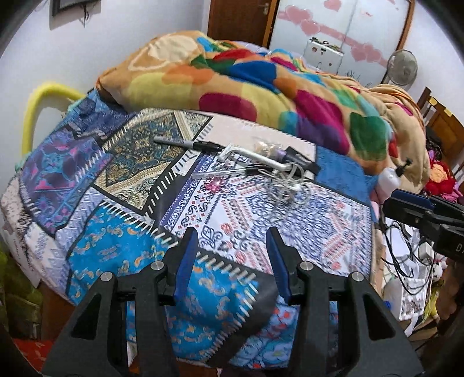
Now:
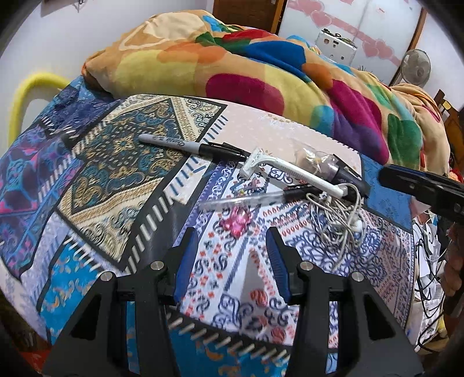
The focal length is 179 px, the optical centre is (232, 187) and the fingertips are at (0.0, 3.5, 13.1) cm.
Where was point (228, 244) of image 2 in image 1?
[208, 197]
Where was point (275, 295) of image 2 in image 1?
[238, 229]
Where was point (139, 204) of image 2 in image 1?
[156, 176]
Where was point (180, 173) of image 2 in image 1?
[181, 159]
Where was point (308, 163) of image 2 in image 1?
[261, 150]
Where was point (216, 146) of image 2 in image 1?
[204, 143]
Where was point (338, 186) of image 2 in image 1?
[284, 164]
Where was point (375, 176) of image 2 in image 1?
[328, 161]
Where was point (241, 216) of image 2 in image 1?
[217, 182]
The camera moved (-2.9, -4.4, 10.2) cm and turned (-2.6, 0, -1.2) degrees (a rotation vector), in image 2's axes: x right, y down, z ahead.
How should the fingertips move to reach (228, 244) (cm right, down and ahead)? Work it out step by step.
In image 1: (208, 197)
Lens distortion: small
With the camera's turn undone = (208, 197) rotated by (2.6, 0, 1.2) degrees = (208, 188)
Disparity in y = 188 − 244 = -56 px
Pixels from centre = 188 − 187 = 1 px
Depth = (focal length × move down − pixels from centre × move ahead) ÷ disparity = (179 × (-4.4) − 1 × 10.2) ÷ (-56) = (-787.6 − 10.2) ÷ (-56) = -797.8 ÷ (-56) = 14.2 cm
Right of the camera ≈ -0.4 cm
Down from the camera ≈ 4.7 cm
From the fingertips = (right, down, depth) − fingertips = (-0.4, 4.7, 14.2) − (0.0, 3.5, 13.1) = (-0.4, 1.2, 1.1) cm
Between the fingers? maybe
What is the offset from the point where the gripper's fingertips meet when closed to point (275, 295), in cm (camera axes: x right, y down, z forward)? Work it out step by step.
In image 1: (238, 229)
Lens distortion: too large to triangulate
Depth by eye ≈ 12.2 cm
Right of the camera ≈ 3.5 cm
Down from the camera ≈ 8.8 cm
From the fingertips = (right, down, depth) − fingertips = (3.5, 8.8, 12.2) − (0.0, 3.5, 13.1) = (3.5, 5.3, -0.9) cm
Between the fingers? no
